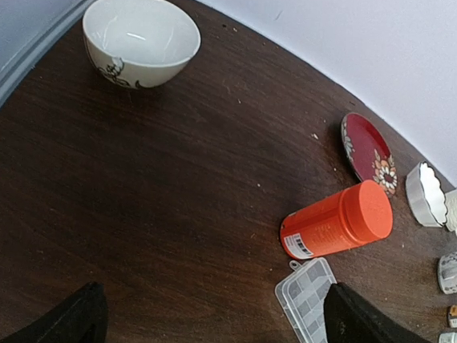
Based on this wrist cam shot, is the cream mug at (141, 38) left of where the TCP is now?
yes
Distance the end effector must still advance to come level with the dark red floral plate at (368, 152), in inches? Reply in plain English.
Depth-wise, along the approach, the dark red floral plate at (368, 152) lies in front of the fingers by 12.7 in.
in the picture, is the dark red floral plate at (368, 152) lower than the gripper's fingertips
No.
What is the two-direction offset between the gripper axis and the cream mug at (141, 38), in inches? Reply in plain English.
The in-plane displacement from the gripper axis to the cream mug at (141, 38) amounts to 3.3 in to the left and 4.0 in up.
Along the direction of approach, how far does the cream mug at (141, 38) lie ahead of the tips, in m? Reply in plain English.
The approach-axis offset between the TCP and the cream mug at (141, 38) is 0.240 m.
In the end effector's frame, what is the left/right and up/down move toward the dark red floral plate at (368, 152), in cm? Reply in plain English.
The sideways and vertical offset from the gripper's axis to the dark red floral plate at (368, 152) is 26.0 cm to the right and 6.7 cm down.
